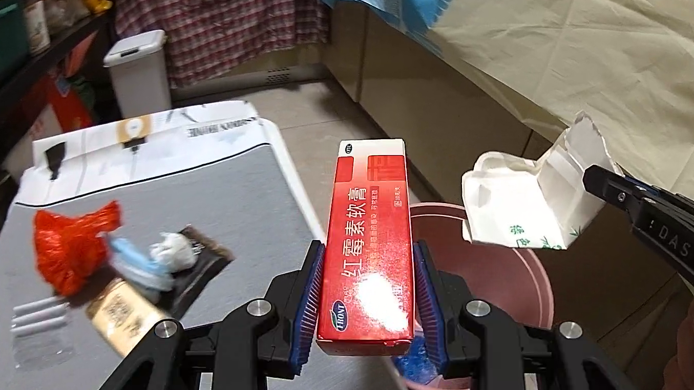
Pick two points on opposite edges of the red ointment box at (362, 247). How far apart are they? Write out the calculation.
Real size ≈ 3.2 cm
Endpoints: (327, 247), (412, 247)
Apparent size = 412 - 327 = 85 px
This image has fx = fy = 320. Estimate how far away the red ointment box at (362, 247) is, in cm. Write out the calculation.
Depth = focal length * real size / apparent size = 320 * 3.2 / 85 = 12.0 cm
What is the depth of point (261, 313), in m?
0.074
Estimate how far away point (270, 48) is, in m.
1.074
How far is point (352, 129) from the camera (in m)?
1.046
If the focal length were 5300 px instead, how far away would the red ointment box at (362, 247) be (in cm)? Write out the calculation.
Depth = focal length * real size / apparent size = 5300 * 3.2 / 85 = 199.5 cm
